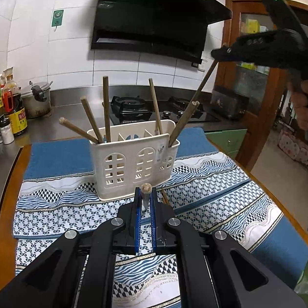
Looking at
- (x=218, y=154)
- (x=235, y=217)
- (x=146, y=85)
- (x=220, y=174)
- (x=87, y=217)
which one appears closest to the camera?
(x=87, y=217)

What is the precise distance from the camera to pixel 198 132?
621mm

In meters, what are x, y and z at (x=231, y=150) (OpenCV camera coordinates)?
(0.662, -0.025, 1.168)

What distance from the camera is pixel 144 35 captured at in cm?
78.0

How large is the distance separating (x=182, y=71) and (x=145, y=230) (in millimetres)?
1257

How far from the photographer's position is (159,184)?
37.0 centimetres

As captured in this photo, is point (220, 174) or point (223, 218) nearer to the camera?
point (223, 218)

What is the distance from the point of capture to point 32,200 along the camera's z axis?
0.251 metres

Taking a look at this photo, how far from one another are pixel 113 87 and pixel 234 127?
0.941 metres

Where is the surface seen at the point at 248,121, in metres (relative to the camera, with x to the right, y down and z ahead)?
(0.837, -0.285, 1.127)

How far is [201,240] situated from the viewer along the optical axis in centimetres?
6.9

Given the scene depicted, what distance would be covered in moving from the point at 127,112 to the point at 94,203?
62.0cm

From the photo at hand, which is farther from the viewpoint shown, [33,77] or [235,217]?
[33,77]

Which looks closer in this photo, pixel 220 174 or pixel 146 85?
pixel 220 174

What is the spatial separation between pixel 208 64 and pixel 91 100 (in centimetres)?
113.1

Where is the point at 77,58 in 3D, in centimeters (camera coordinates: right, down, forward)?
(-49.4, -62.9, 75.2)

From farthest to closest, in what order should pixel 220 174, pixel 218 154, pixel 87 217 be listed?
1. pixel 218 154
2. pixel 220 174
3. pixel 87 217

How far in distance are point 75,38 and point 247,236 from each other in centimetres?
124.5

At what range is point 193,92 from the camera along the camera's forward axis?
4.215 feet

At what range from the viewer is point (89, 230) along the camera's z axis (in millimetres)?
238

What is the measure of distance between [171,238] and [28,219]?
31.8 centimetres

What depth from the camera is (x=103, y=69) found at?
88.0 centimetres

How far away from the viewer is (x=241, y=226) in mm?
282
